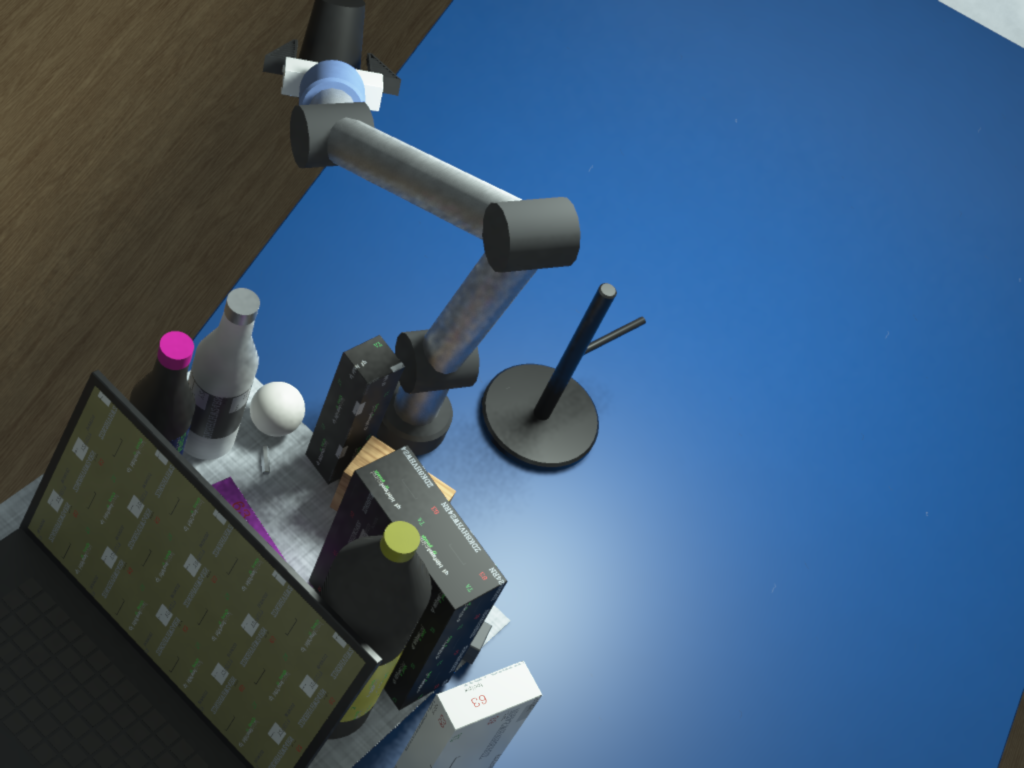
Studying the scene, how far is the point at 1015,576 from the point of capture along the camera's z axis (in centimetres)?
217.1

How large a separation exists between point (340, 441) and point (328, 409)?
34 mm

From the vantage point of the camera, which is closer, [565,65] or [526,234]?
[526,234]

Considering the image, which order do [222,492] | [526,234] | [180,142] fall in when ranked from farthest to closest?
[180,142] > [222,492] > [526,234]

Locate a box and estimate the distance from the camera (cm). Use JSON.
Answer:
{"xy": [354, 406], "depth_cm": 187.8}

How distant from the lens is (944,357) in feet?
7.614

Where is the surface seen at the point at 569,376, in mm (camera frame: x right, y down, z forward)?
(59, -8, 2026)

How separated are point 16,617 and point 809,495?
2.805 ft

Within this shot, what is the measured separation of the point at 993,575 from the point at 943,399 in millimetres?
228

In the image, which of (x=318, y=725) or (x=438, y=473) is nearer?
(x=318, y=725)

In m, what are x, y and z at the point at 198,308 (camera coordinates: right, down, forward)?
(-0.492, -0.119, 3.109)

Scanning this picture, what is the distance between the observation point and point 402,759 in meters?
1.809

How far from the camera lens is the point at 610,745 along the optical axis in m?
1.919

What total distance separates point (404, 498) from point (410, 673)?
7.05 inches

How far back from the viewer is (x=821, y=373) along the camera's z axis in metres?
2.255

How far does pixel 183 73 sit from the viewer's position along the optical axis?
336.5 cm

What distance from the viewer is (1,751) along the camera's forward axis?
1.734 m

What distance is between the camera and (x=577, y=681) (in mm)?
1948
